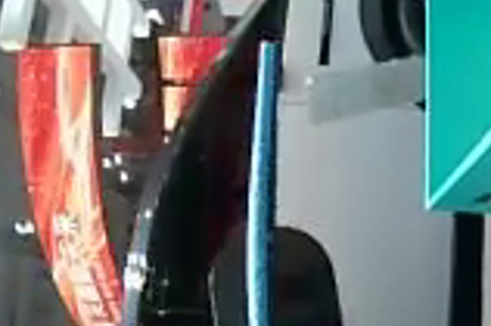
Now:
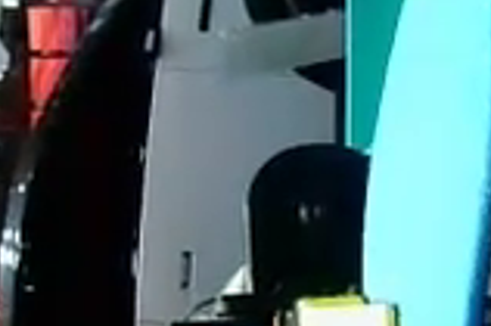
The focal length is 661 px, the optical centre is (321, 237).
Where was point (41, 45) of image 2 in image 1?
[174, 73]
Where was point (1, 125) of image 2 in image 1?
[134, 152]
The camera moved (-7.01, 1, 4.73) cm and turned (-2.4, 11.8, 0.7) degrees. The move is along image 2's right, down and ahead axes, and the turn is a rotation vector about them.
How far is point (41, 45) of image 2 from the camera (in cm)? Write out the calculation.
Same point in image 1: (174, 73)
Lens distortion: too large to triangulate
Depth ≈ 624.1 cm
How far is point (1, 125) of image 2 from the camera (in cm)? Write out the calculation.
Same point in image 1: (134, 152)
Lens distortion: too large to triangulate
Depth ≈ 610.9 cm
